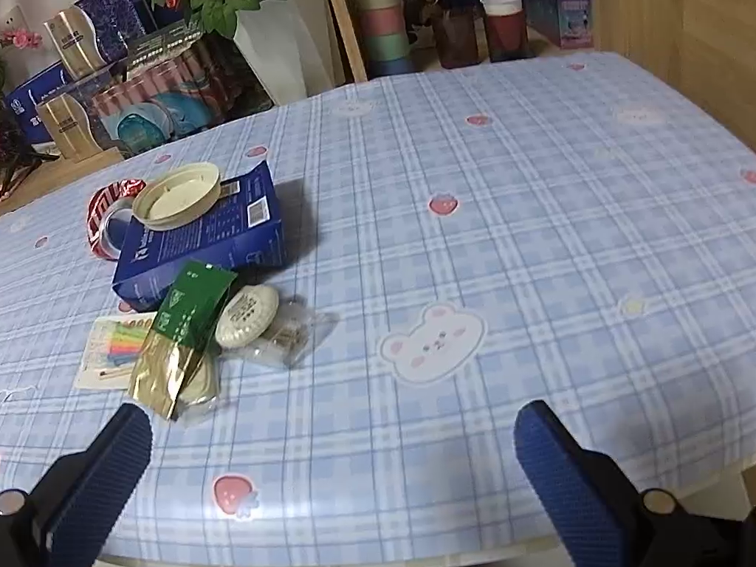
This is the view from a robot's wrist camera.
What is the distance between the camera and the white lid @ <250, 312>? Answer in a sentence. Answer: Looking through the camera, the white lid @ <250, 312> is about 0.302 m away.
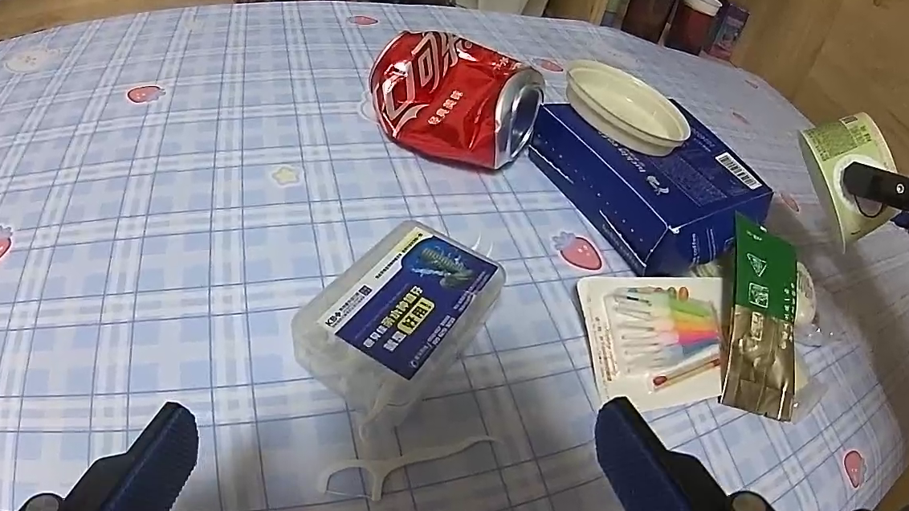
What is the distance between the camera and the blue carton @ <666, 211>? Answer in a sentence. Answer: Looking through the camera, the blue carton @ <666, 211> is about 0.226 m away.
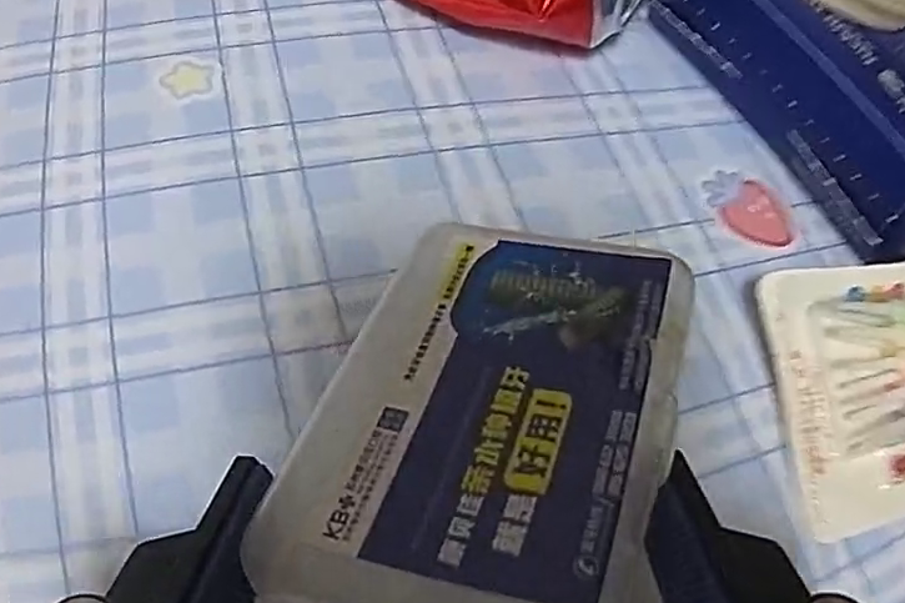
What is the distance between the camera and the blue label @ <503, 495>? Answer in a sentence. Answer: Looking through the camera, the blue label @ <503, 495> is about 0.100 m away.
